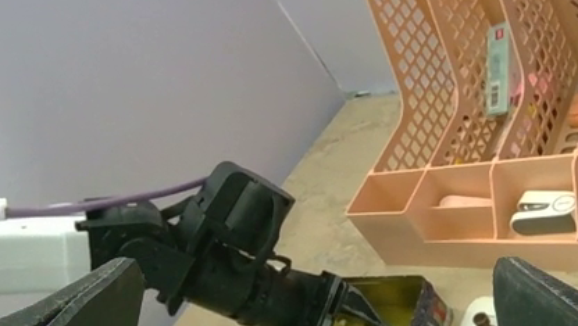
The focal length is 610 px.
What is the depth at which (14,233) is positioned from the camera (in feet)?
1.399

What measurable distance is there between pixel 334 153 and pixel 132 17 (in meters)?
0.362

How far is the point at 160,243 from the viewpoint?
45.8 cm

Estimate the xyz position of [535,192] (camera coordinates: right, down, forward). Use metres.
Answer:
(0.234, 0.028, 0.559)

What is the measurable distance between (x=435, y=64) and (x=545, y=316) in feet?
2.380

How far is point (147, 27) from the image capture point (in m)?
0.910

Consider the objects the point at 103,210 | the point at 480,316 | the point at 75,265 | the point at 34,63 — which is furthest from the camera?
the point at 34,63

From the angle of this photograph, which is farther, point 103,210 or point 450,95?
point 450,95

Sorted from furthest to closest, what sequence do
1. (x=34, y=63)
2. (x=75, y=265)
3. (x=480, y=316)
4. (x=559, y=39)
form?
(x=34, y=63)
(x=559, y=39)
(x=480, y=316)
(x=75, y=265)

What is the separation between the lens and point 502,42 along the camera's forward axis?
717 mm

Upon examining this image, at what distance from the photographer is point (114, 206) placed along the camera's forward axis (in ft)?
1.585

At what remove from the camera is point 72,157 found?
0.839 m

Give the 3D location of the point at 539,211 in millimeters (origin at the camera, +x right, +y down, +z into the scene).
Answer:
(229, 44, 536)

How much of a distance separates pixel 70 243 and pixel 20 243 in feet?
0.107

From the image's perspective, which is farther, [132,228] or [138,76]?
[138,76]

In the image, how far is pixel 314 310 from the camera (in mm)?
519

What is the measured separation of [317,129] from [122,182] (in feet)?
1.232

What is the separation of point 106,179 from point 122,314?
761 mm

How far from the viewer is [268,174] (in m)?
1.030

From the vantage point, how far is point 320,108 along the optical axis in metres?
1.100

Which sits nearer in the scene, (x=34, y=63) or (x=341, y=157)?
(x=34, y=63)

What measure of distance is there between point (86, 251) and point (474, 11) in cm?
53.2

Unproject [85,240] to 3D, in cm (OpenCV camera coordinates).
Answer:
(-14.6, 5.7, 44.0)
